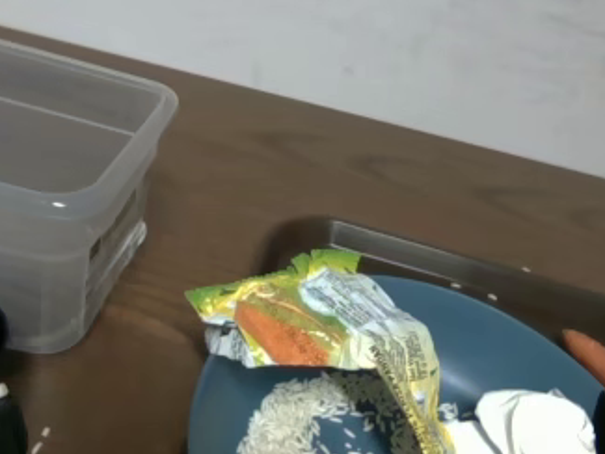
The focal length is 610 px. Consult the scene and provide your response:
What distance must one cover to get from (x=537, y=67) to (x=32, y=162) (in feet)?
1.49

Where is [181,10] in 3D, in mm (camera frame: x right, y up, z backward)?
(-116, 209, -576)

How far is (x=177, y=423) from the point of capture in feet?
0.91

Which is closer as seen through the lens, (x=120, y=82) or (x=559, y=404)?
(x=559, y=404)

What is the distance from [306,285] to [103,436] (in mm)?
109

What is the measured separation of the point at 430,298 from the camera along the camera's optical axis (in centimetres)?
32.3

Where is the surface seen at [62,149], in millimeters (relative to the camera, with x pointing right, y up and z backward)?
(-141, 46, -355)

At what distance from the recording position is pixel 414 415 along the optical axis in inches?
9.51

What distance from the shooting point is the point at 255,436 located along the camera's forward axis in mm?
268

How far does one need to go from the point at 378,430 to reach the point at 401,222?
0.21 meters

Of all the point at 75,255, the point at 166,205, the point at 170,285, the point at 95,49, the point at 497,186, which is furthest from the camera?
the point at 95,49

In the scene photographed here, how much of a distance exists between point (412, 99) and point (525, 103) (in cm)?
11.2

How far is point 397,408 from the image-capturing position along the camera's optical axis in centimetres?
30.4

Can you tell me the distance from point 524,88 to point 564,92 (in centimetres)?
4.0

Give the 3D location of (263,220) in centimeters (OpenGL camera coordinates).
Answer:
(-2.7, 0.5, -42.8)

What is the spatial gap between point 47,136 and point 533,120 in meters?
0.46

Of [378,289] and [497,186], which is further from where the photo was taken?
[497,186]

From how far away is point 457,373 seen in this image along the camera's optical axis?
1.057ft

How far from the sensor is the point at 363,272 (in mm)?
403

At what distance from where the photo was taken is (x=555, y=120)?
59.8 centimetres

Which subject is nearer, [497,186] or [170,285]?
[170,285]

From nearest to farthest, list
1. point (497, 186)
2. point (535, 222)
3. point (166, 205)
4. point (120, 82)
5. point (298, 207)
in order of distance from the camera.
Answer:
point (120, 82) → point (166, 205) → point (298, 207) → point (535, 222) → point (497, 186)

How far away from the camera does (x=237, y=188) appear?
1.487ft
